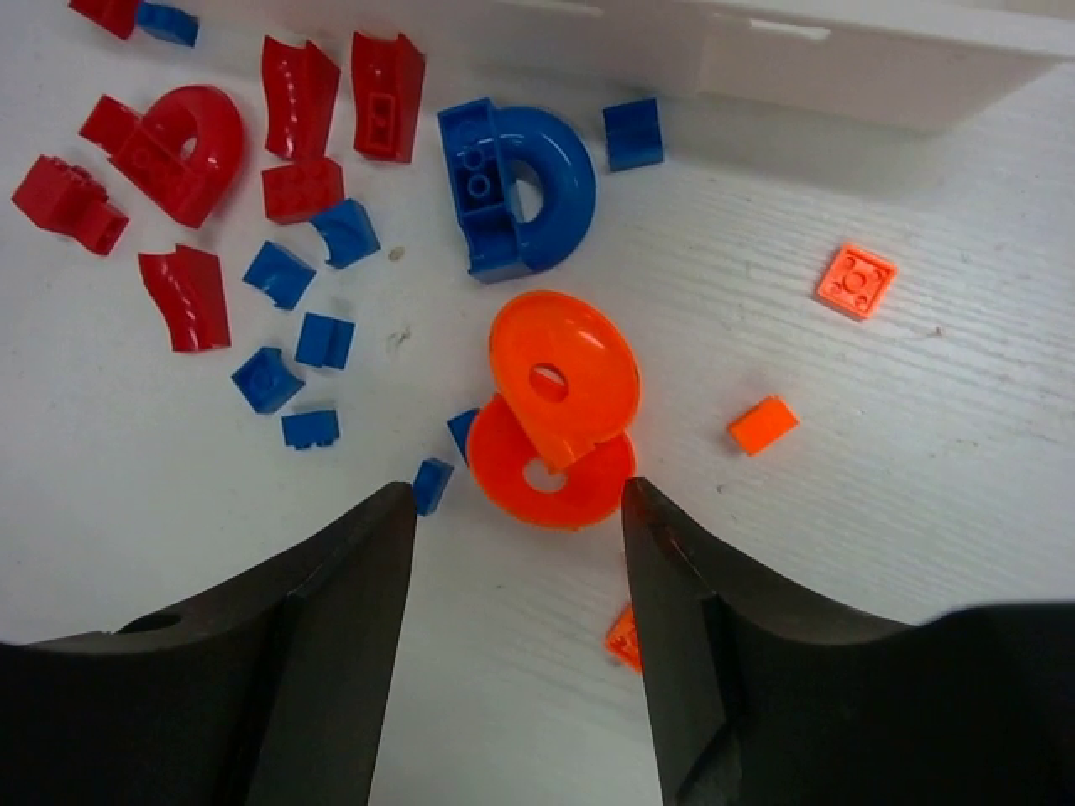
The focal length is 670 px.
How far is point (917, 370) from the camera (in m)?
0.184
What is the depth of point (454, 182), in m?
0.186
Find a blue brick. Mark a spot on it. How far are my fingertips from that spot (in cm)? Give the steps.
Where the fingertips would meet: at (517, 493), depth ≈ 14.9 cm
Blue brick: at (262, 378), depth ≈ 21.4 cm
Forward = object depth - fingertip depth = 21.4 - 14.9 = 6.5 cm
Right of the fingertips ≈ -8.5 cm
Down from the fingertips ≈ -2.9 cm
Straight-line distance = sqrt(forward^2 + right^2 + down^2) = sqrt(6.5^2 + (-8.5)^2 + (-2.9)^2) = 11.1 cm
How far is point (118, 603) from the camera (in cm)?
23.5
